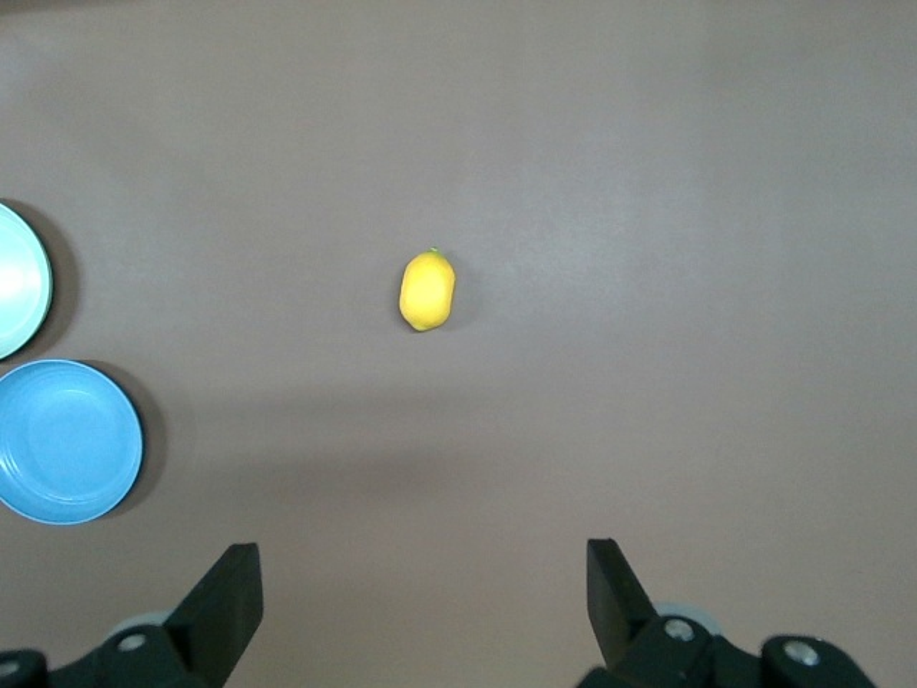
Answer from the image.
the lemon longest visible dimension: 90 mm
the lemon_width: 55 mm
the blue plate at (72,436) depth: 660 mm
